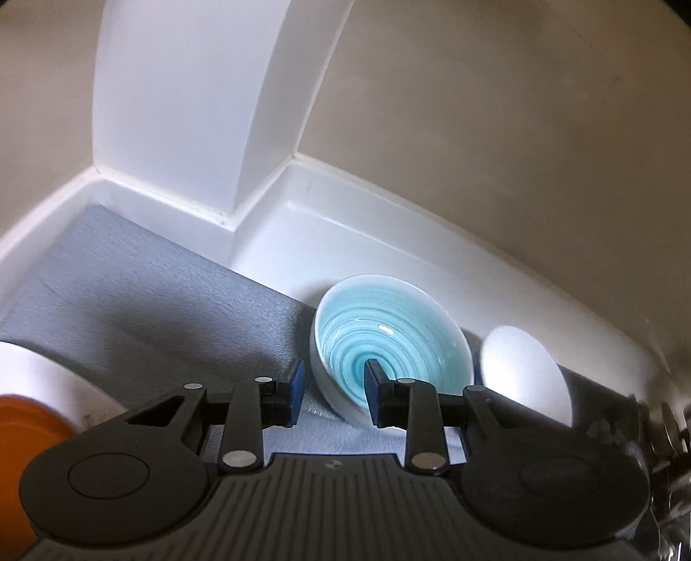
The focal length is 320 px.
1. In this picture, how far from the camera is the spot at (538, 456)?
The range from the camera to the spot at (538, 456) is 53 millimetres.
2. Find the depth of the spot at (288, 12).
The z-distance from the camera to the spot at (288, 12) is 131 millimetres.
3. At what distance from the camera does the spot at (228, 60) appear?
The camera's distance to the spot at (228, 60) comes out to 151 millimetres.
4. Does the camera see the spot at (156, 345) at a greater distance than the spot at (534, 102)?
Nope.
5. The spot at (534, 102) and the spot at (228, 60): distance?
A string stretched from the spot at (534, 102) to the spot at (228, 60) would measure 284 millimetres.
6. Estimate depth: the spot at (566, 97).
From where the picture was taken, the spot at (566, 97) is about 224 millimetres away.
